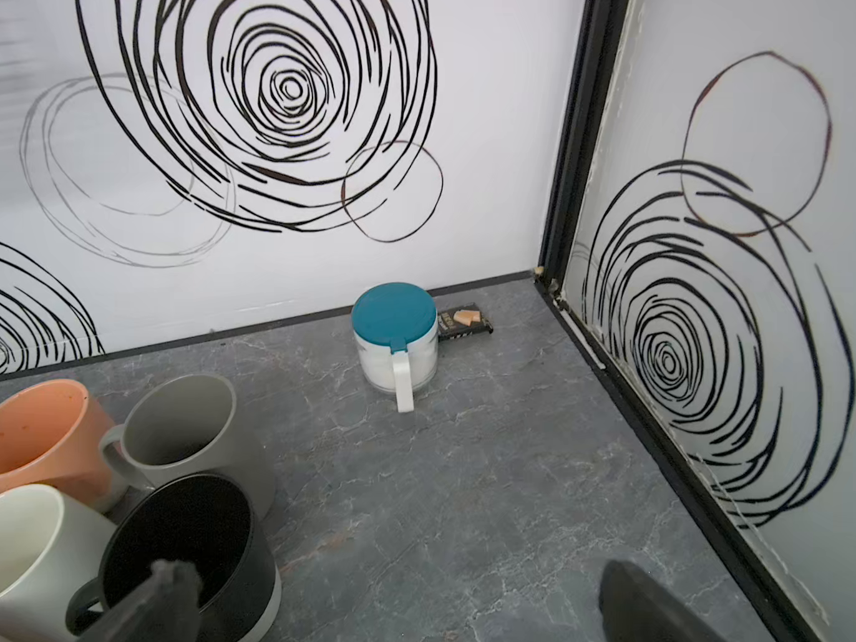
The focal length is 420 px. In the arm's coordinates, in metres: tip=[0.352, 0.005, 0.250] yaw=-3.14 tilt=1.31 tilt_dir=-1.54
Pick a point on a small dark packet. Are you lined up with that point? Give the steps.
Small dark packet: pixel (465, 322)
Spot straight below the gripper: below the image
Offset right in the image ≈ 0.064 m
Offset up in the image ≈ 0.345 m
Image right, in the arm's axes = (cos(yaw), sin(yaw)) = (cos(-3.14), sin(-3.14)) = (-1.000, -0.002)
Image up, in the arm's axes = (-sin(yaw), cos(yaw)) = (0.002, -1.000)
Move = offset right · image right + offset up · image up = 0.064 · (-1.000, -0.002) + 0.345 · (0.002, -1.000) = (-0.063, -0.345) m
Goal = tip + move = (0.352, 0.005) + (-0.063, -0.345) = (0.289, -0.340) m
Distance to move = √((-0.063)² + (-0.345)²) = 0.351 m
Lined up (within 0.02 m)? 0.351 ≥ 0.02, so no
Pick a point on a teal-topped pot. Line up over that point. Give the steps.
Teal-topped pot: pixel (393, 322)
Spot straight below the gripper: below the image
Offset right in the image ≈ -0.016 m
Offset up in the image ≈ 0.275 m
Image right, in the arm's axes = (cos(yaw), sin(yaw)) = (cos(-3.14), sin(-3.14)) = (-1.000, -0.002)
Image up, in the arm's axes = (-sin(yaw), cos(yaw)) = (0.002, -1.000)
Move = offset right · image right + offset up · image up = -0.016 · (-1.000, -0.002) + 0.275 · (0.002, -1.000) = (0.017, -0.275) m
Goal = tip + move = (0.352, 0.005) + (0.017, -0.275) = (0.369, -0.270) m
Distance to move = √(0.017² + (-0.275)²) = 0.276 m
Lined up before the move (within 0.02 m)? 0.276 ≥ 0.02, so no
